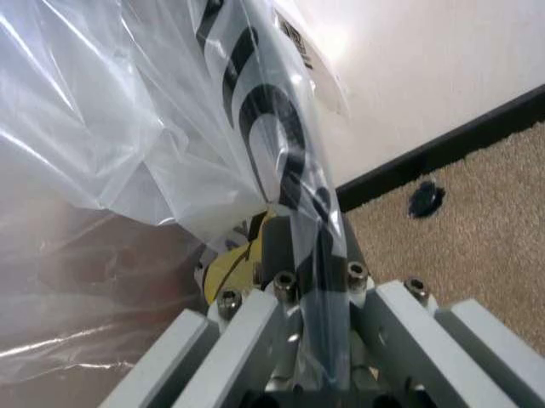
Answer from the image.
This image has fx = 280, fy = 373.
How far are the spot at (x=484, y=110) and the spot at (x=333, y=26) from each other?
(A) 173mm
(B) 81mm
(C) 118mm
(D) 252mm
D

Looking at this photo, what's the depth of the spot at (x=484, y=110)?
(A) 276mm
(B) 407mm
B

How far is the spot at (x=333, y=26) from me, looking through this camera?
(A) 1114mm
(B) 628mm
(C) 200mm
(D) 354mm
D

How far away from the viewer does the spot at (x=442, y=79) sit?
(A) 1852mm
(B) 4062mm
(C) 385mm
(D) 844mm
C

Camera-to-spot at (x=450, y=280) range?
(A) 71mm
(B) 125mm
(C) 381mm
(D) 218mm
C

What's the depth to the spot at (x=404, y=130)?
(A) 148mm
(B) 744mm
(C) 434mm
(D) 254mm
C

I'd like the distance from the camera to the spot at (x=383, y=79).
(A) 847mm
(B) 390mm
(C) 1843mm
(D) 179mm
B

